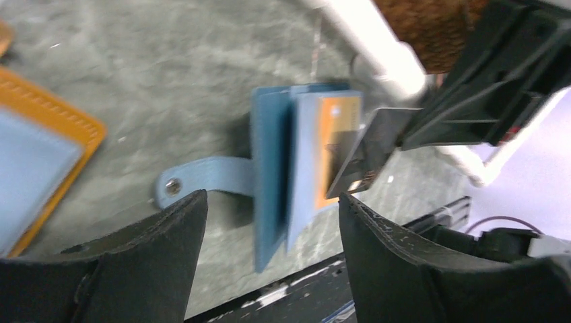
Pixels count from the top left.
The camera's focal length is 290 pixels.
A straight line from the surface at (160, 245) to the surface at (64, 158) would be 5.3 cm long.
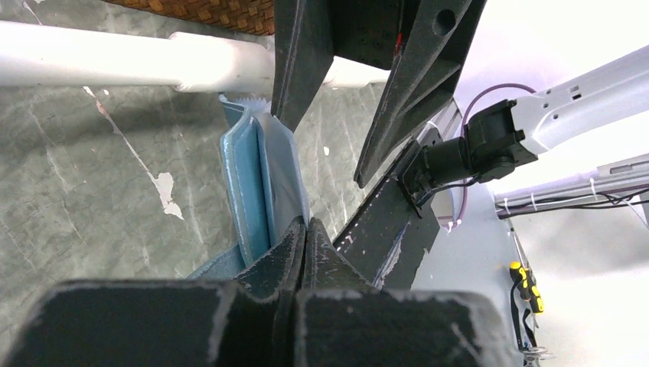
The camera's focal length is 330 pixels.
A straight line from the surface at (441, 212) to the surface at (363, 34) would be 39.5 cm long.
